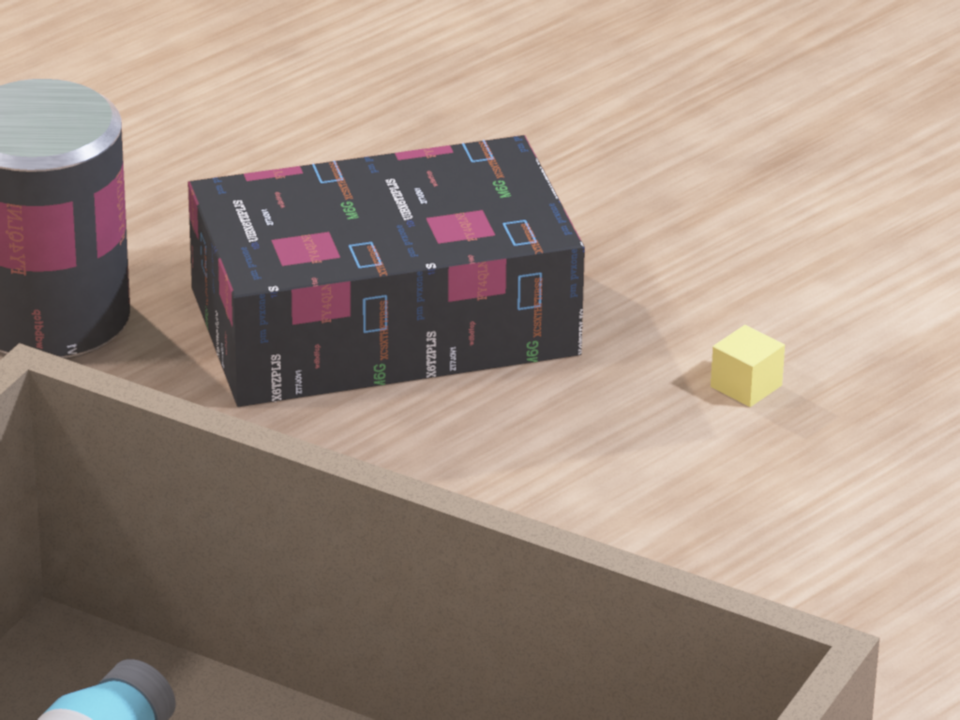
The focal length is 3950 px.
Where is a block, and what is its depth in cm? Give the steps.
Position in the image: (747, 366)
Edges: (712, 348), (781, 383)
Size in the image = sqrt((781 - 712)**2 + (383 - 348)**2) = 77 px
Physical size ~ 3.7 cm
Distance = focal length * physical size / size in the image = 3950 * 3.7 / 77 = 189.8 cm
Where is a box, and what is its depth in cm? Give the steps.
Position in the image: (384, 269)
Edges: (195, 296), (581, 241)
Size in the image = sqrt((581 - 195)**2 + (296 - 241)**2) = 390 px
Physical size ~ 18.4 cm
Distance = focal length * physical size / size in the image = 3950 * 18.4 / 390 = 186.4 cm
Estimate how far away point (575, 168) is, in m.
1.93
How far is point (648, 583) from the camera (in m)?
1.48
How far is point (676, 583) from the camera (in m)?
1.48
